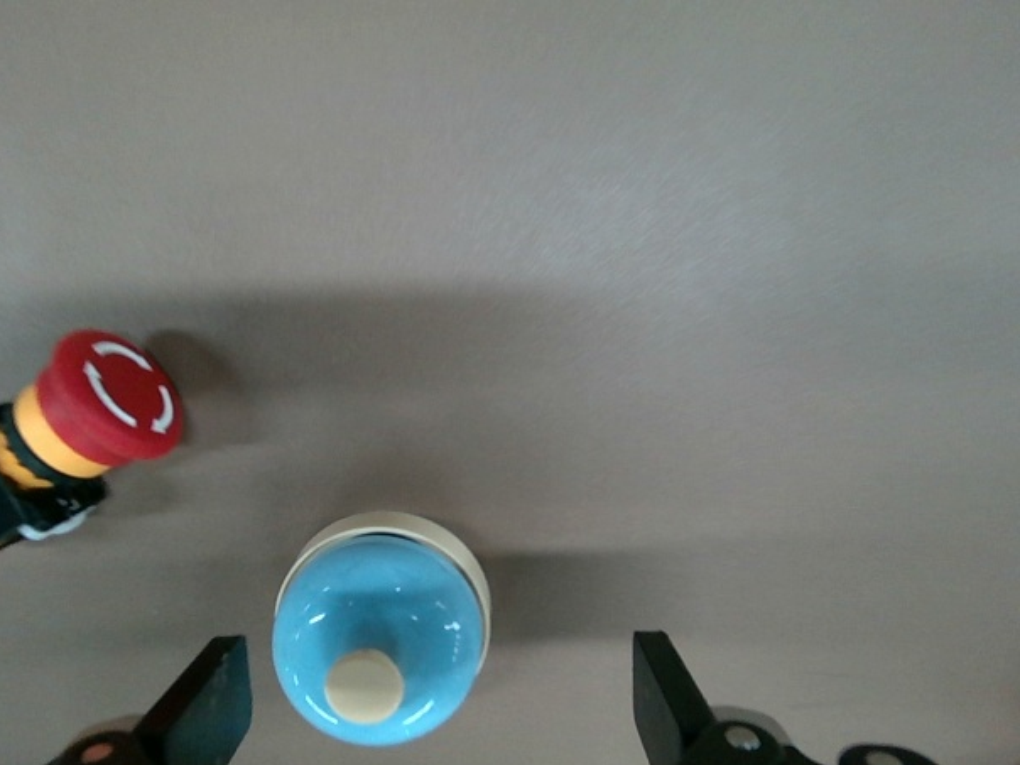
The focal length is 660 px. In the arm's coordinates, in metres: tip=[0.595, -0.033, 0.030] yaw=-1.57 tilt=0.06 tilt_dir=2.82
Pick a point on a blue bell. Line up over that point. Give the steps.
Blue bell: at (380, 632)
Where the gripper would land: (441, 635)
Gap right in the picture: about -0.016 m
Gap up in the picture: about 0.002 m
Picture right, in the arm's axes = (cos(yaw), sin(yaw)) = (cos(-1.57), sin(-1.57)) = (0.001, -1.000)
Picture up, in the arm's axes = (-sin(yaw), cos(yaw)) = (1.000, 0.001)
Move = gap right * picture right + gap up * picture up = -0.016 * (0.001, -1.000) + 0.002 * (1.000, 0.001) = (0.002, 0.016) m
New position = tip + move = (0.595, -0.033) + (0.002, 0.016) = (0.597, -0.017) m
Distance to move = sqrt(0.002^2 + 0.016^2) = 0.016 m
Already lined up (within 0.02 m)? 0.016 < 0.02, so yes
